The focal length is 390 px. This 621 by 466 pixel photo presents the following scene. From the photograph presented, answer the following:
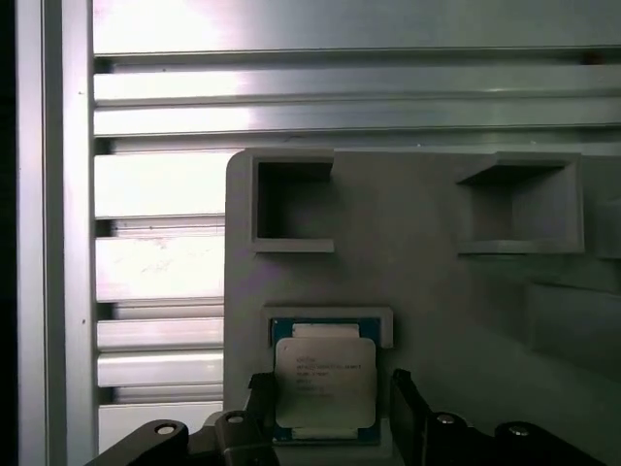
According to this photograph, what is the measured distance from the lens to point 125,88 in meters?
0.19

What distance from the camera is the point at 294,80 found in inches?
7.44

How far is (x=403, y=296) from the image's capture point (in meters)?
0.18

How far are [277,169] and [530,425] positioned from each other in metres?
0.12

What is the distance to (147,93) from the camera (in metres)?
0.19

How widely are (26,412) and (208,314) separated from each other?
0.316 feet

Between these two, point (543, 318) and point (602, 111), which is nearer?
point (543, 318)

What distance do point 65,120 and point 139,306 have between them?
0.10 metres

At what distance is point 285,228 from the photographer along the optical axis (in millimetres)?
180

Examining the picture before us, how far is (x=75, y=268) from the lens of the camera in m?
0.18

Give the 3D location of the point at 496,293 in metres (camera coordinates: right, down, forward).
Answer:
(0.088, 0.027, 0.180)

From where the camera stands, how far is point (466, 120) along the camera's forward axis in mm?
190

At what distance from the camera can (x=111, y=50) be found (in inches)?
7.36

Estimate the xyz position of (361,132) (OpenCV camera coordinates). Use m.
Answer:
(0.026, -0.051, 0.189)

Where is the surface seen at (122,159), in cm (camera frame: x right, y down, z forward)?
(-9.0, -3.7, 18.6)

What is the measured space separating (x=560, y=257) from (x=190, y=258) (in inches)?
6.96

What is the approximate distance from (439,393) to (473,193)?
0.311 feet

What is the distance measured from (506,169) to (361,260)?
0.07 metres

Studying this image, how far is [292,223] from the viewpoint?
0.18 m
